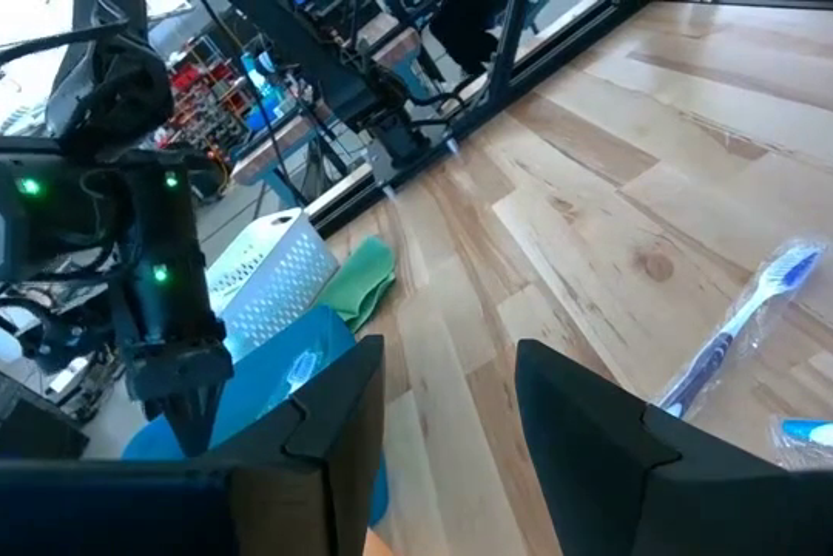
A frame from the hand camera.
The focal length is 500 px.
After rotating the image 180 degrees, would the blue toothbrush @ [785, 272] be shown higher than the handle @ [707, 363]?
No
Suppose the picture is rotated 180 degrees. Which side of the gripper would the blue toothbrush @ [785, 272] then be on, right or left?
Left
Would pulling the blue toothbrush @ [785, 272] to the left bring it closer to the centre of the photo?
Yes
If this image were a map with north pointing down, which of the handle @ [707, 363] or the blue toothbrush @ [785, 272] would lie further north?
The handle
